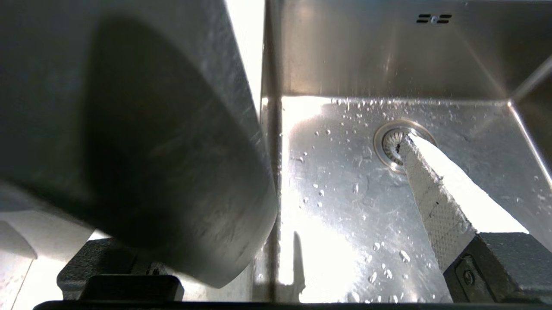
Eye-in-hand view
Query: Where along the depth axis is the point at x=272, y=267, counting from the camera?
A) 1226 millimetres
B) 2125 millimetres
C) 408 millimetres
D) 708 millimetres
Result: C) 408 millimetres
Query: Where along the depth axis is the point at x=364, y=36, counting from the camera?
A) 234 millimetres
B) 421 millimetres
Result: B) 421 millimetres
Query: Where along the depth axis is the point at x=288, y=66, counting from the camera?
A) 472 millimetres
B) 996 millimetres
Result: A) 472 millimetres
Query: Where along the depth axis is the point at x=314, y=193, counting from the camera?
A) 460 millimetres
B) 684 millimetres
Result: A) 460 millimetres
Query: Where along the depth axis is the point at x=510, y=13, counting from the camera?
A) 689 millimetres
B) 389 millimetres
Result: B) 389 millimetres
